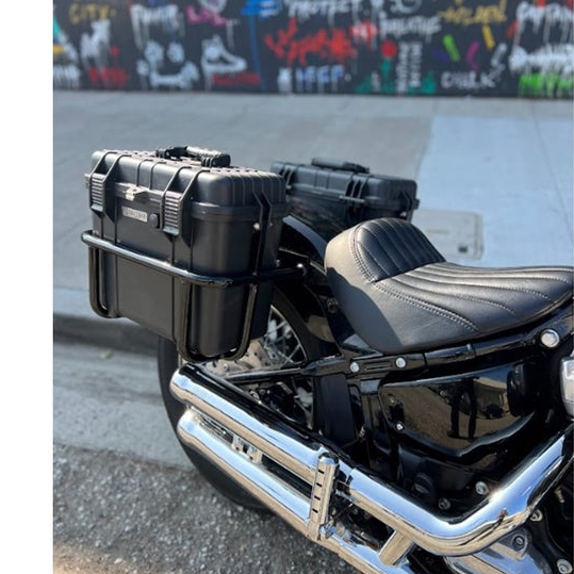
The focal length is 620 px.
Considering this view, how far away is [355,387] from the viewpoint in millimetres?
1721

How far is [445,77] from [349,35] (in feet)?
4.78

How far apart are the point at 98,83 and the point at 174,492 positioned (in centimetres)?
900

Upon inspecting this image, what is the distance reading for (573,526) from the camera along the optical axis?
148cm

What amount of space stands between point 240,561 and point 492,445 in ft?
3.25

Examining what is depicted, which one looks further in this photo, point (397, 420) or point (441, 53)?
point (441, 53)

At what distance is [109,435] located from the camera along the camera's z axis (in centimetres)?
269

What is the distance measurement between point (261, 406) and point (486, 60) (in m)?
7.69

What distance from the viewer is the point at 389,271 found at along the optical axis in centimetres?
162

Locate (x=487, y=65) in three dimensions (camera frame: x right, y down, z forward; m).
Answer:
(2.70, -2.99, 8.17)

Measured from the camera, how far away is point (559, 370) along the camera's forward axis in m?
1.41

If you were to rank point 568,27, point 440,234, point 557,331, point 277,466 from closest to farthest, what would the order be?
1. point 557,331
2. point 277,466
3. point 440,234
4. point 568,27

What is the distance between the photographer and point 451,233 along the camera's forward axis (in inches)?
156

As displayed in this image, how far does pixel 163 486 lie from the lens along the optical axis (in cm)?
239

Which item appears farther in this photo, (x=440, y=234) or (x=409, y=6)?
(x=409, y=6)

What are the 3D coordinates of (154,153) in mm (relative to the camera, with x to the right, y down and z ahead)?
(-382, -385, 1794)

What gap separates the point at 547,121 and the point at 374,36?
2.78 m

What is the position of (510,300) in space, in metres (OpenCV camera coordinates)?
(0.52, 0.03, 1.43)

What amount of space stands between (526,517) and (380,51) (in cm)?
804

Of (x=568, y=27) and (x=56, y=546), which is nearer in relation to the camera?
(x=56, y=546)

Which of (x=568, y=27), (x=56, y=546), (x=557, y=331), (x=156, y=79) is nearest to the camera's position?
(x=557, y=331)

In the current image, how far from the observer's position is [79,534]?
2.20 meters

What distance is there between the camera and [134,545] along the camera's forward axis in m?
2.14
